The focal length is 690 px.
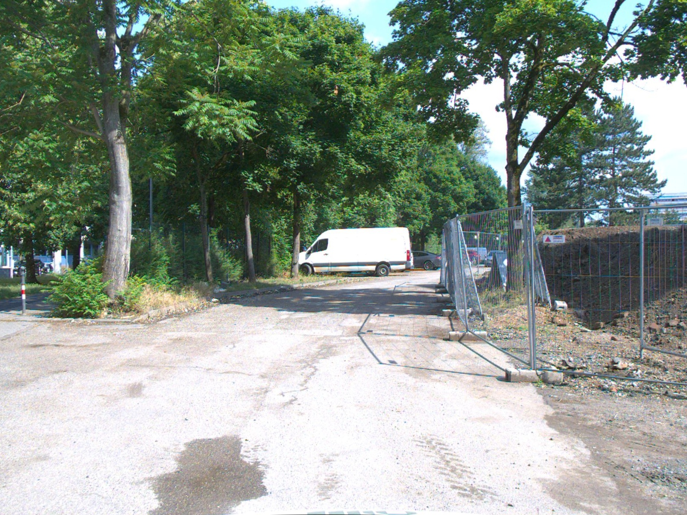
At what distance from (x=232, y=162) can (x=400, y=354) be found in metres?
16.6

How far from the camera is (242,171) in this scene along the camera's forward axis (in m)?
24.9

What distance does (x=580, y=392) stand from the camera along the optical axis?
7.61 m

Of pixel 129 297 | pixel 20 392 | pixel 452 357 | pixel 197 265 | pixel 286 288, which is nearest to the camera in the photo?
pixel 20 392

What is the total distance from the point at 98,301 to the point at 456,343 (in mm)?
7924

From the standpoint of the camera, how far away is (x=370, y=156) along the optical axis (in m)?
28.9

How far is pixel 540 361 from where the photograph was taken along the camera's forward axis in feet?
29.2

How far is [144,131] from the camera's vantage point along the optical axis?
701 inches

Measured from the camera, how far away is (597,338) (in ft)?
36.3

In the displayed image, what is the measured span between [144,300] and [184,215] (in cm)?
1431

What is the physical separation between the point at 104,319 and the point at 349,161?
15.8 m

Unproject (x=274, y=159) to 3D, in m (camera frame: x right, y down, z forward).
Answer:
(-2.55, -3.44, 25.40)

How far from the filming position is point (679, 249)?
1364 cm

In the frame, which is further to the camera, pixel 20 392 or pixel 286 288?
pixel 286 288

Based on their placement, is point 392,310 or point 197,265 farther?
point 197,265

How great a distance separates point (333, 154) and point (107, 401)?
20015mm

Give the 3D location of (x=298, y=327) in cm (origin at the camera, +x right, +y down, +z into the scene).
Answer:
(-88, 131, 1360)

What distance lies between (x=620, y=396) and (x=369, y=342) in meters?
4.84

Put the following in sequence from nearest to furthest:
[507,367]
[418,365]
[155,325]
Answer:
[507,367] → [418,365] → [155,325]

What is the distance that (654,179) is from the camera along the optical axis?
69910mm

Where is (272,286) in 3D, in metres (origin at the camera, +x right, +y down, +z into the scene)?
(-2.49, 0.96, 24.29)

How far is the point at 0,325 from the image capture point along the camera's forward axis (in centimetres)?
1383

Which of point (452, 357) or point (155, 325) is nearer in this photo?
point (452, 357)
